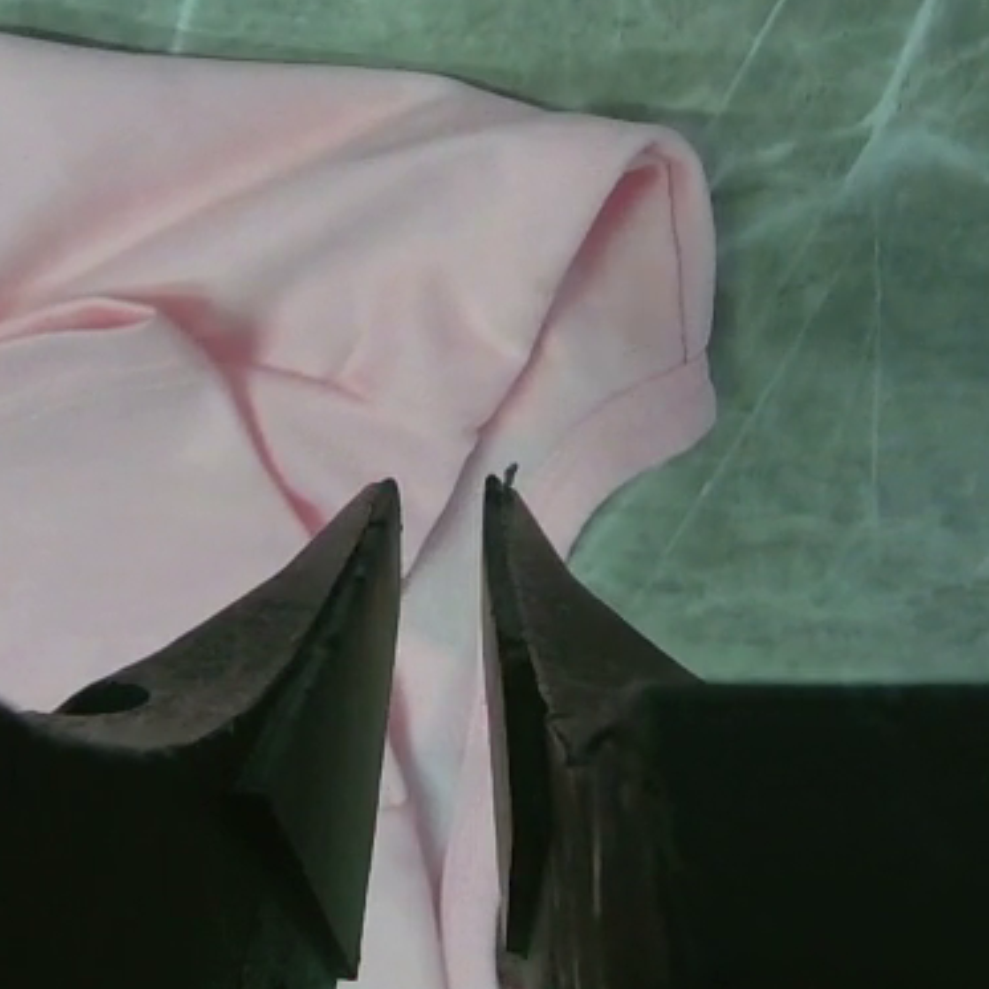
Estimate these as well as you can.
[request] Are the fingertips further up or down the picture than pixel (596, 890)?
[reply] up
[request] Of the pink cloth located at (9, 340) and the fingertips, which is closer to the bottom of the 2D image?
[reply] the fingertips
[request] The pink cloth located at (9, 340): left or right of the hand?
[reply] left
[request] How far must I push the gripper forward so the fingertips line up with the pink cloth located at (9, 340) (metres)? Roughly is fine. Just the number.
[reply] 0.05
